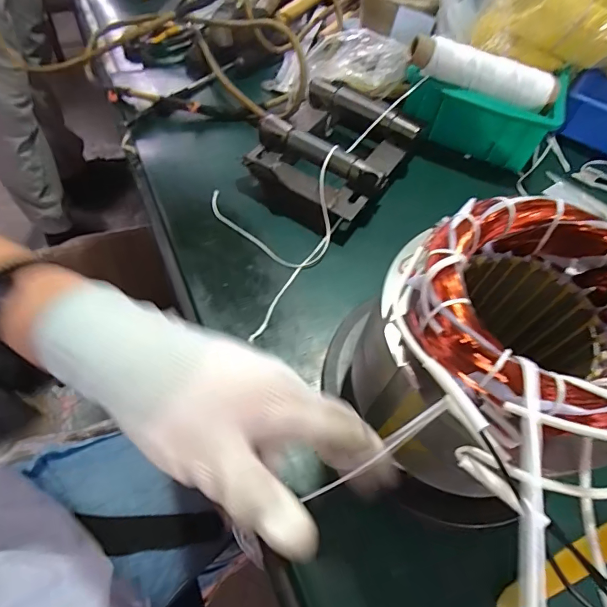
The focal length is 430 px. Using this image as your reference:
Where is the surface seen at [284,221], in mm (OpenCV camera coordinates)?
(-20, -86, 451)

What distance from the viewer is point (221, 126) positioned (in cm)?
52.5

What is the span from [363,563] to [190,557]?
27.6 cm

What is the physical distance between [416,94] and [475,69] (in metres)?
0.07

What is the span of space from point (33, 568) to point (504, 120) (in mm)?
581

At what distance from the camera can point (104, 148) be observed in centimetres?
150.5

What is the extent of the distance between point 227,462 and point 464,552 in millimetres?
196

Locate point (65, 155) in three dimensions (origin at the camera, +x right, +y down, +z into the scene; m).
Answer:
(-0.679, -0.422, 1.238)

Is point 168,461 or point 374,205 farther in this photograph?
point 374,205

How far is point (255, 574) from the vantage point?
0.90 meters

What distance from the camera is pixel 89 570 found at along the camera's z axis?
28.6 cm

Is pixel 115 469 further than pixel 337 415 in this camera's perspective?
Yes

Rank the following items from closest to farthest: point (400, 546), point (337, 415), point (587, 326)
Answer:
1. point (337, 415)
2. point (587, 326)
3. point (400, 546)

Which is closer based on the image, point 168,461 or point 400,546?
point 168,461

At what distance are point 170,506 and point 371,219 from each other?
38.1 cm

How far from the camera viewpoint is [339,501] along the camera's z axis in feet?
1.01

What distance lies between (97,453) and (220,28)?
54.4 centimetres

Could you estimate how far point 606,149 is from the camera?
0.55 meters

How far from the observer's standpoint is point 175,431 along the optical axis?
0.18m

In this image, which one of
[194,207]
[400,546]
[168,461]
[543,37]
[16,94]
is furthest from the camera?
[16,94]

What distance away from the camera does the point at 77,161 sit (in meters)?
1.27

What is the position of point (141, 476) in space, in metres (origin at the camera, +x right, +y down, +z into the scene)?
(-0.177, 0.188, 0.471)

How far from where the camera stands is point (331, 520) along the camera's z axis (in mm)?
302
